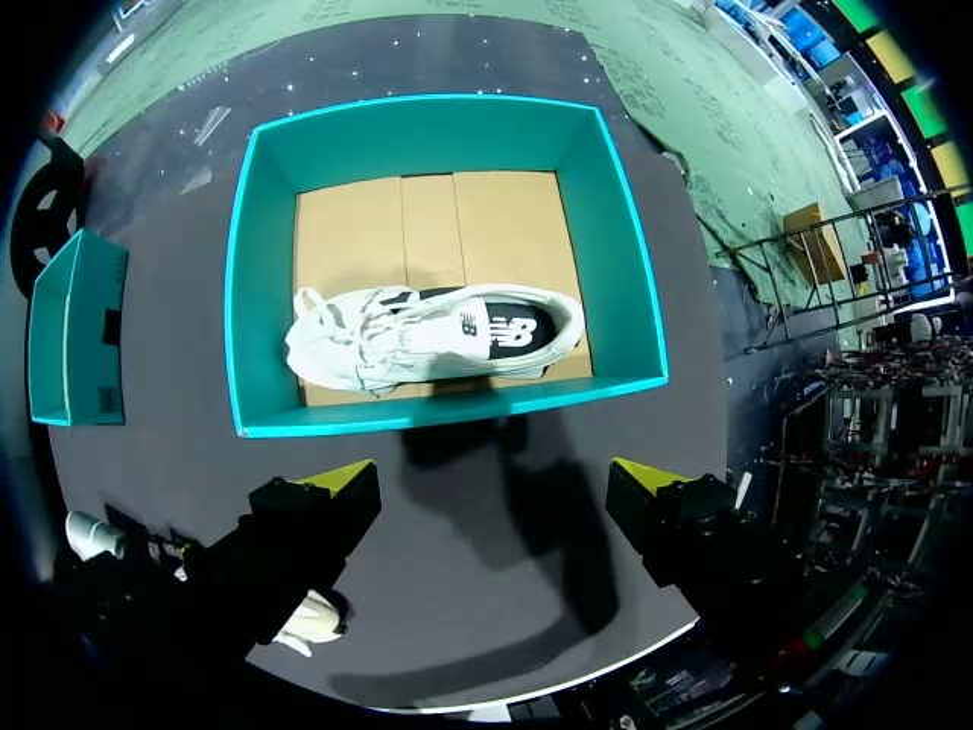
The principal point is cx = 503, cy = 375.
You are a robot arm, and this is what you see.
In the camera's frame, with x forward, y left, z up, what is the (x, y, z) position of the white sneaker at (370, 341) in centimeters? Answer: (26.1, 10.6, 0.8)
Output the position of the black insole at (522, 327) relative to the camera: x, y, z in centimeters, axes x forward, y left, z up. Answer: (32.4, -2.8, 2.3)
